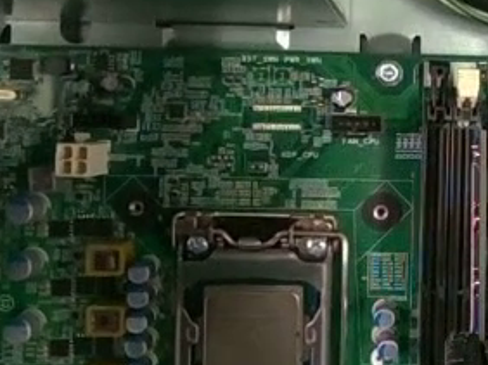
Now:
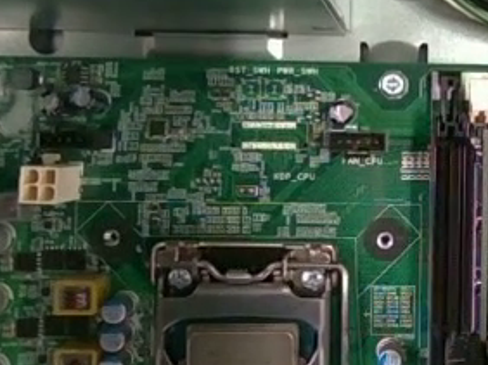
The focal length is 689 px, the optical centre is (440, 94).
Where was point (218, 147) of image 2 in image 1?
[232, 128]
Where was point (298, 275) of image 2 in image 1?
[303, 243]
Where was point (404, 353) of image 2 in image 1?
[397, 313]
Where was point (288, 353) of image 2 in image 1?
[293, 311]
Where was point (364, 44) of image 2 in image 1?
[363, 35]
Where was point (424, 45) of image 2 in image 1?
[417, 38]
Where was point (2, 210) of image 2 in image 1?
[39, 182]
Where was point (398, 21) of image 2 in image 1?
[394, 14]
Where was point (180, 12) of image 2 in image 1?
[200, 8]
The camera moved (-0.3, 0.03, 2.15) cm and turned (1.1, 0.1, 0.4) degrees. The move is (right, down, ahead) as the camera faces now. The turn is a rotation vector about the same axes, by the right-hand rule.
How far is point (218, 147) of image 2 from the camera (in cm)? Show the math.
Match in image 1: (232, 128)
Lens distortion: small
Without the rotation = (232, 128) rotated by (-1.1, -0.1, -0.4) degrees = (231, 143)
Disparity in x = 231 - 218 = 13 px
Pixels from centre = 231 - 440 = -209 px
Depth = (focal length * move right - pixels from centre * move ahead) / disparity = (689 * (-0.3) - (-209) * 2.15) / 13 = (-206.7 - (-449.35)) / 13 = 242.65 / 13 = 18.7 cm
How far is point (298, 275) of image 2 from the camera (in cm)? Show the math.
Match in image 1: (303, 243)
Lens distortion: small
Without the rotation = (303, 243) rotated by (-1.1, -0.1, -0.4) degrees = (302, 258)
Disparity in y = 258 - 275 = -17 px
Pixels from centre = 258 - 94 = 164 px
Depth = (focal length * move down - pixels from centre * move ahead) / disparity = (689 * 0.03 - 164 * 2.15) / (-17) = (20.67 - 352.6) / (-17) = -331.93 / (-17) = 19.5 cm
